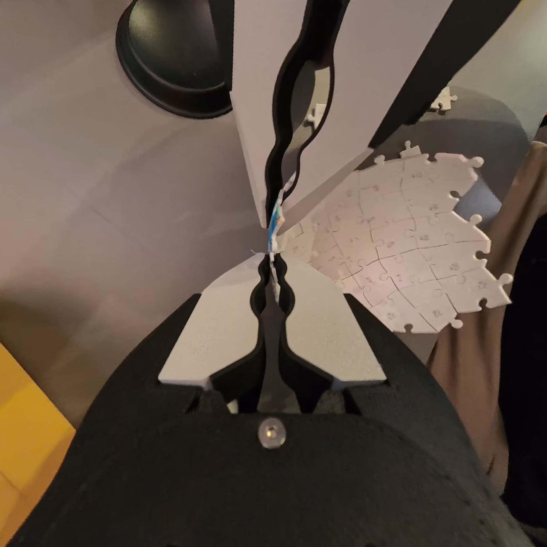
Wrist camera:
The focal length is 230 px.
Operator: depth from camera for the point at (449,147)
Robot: 23 cm
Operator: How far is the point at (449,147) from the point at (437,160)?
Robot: 14 cm
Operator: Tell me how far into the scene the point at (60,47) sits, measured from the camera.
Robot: 15 cm
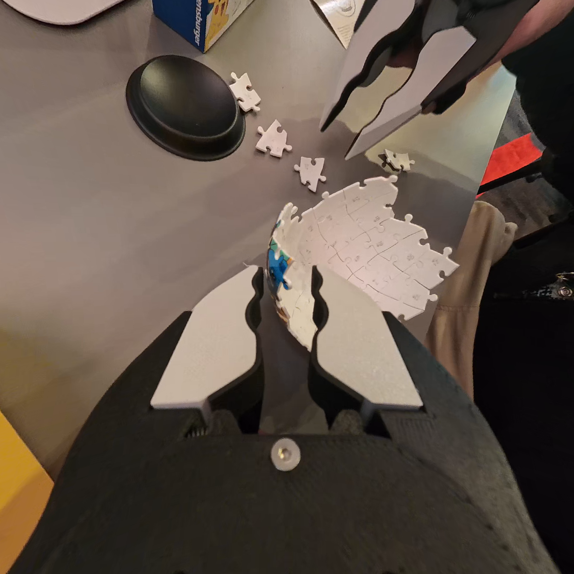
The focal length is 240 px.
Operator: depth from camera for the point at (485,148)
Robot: 38 cm
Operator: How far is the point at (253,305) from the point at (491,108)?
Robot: 57 cm
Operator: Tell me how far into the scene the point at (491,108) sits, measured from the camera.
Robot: 41 cm
